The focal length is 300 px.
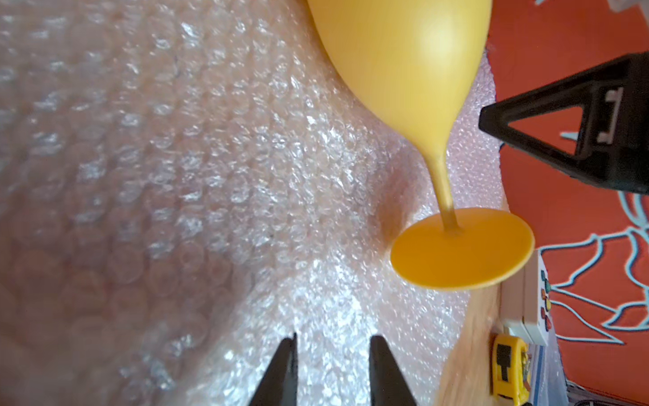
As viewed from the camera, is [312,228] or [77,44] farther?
[312,228]

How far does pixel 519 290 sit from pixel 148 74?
0.382 meters

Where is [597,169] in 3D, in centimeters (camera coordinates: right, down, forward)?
(17.2, -2.0, 18.2)

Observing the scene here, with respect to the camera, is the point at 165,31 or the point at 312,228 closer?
the point at 165,31

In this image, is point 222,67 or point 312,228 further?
point 312,228

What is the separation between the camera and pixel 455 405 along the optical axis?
9.31 inches

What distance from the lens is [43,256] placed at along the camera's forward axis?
0.076 m

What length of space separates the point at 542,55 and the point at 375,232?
37.3 centimetres

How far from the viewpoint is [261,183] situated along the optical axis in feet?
0.398

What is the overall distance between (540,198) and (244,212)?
19.61 inches

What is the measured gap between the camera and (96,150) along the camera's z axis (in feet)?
0.275

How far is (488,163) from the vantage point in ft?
1.115

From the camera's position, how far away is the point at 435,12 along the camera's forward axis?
0.112 meters

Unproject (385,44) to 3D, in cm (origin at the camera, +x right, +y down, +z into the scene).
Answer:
(2.6, -6.2, 12.0)

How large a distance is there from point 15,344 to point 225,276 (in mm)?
52

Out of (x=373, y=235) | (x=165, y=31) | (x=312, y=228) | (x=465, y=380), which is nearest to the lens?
(x=165, y=31)

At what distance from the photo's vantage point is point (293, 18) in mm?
138

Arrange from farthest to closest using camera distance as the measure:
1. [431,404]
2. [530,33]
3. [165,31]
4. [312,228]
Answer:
[530,33]
[431,404]
[312,228]
[165,31]

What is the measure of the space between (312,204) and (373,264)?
54mm

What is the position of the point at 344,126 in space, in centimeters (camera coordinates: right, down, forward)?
(1.1, -3.9, 16.0)

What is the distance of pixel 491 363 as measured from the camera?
301 mm

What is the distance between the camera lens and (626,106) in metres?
0.164
